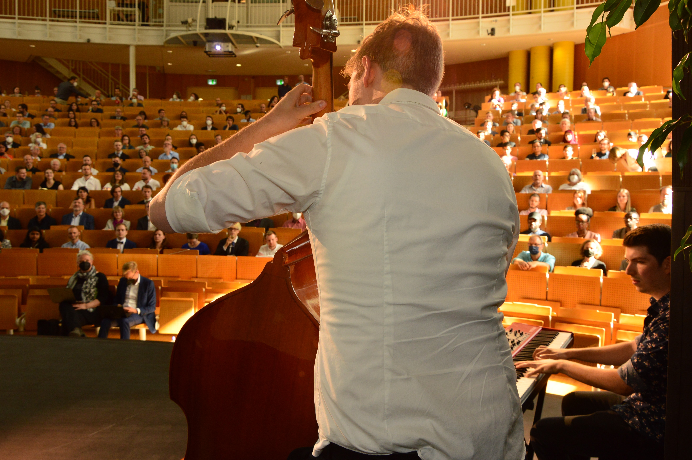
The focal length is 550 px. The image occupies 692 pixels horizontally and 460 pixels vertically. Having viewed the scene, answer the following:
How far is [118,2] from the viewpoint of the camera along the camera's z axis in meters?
16.8

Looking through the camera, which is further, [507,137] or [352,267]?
[507,137]

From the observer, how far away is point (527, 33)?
13.6 metres

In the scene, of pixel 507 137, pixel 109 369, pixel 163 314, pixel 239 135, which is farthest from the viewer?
pixel 507 137

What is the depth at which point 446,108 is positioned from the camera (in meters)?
13.3

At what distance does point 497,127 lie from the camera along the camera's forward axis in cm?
1059

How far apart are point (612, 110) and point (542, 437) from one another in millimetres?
10415

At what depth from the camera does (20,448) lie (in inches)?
82.6

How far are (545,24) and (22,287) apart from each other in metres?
12.7

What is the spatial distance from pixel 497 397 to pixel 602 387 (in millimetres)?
1146

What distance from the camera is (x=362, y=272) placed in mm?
796

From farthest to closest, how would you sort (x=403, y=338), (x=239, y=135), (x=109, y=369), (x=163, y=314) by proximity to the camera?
(x=163, y=314) > (x=109, y=369) > (x=239, y=135) > (x=403, y=338)

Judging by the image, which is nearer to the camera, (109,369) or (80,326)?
(109,369)

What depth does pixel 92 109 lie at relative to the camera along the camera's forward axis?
12.6 meters

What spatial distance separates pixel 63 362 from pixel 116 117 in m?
10.2

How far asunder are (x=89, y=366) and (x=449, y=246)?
2.86 meters

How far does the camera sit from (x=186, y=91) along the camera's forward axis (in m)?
18.5

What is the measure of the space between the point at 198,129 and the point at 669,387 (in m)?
11.2

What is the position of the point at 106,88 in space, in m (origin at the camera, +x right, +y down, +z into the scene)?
(-7.78, -4.60, 17.87)

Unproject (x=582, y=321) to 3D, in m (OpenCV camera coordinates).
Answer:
(1.68, 0.65, 3.88)

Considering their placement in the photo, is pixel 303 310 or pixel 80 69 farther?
pixel 80 69

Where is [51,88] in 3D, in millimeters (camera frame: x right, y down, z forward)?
(-9507, -4554, 17761)

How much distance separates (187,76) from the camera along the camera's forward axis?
60.7 feet
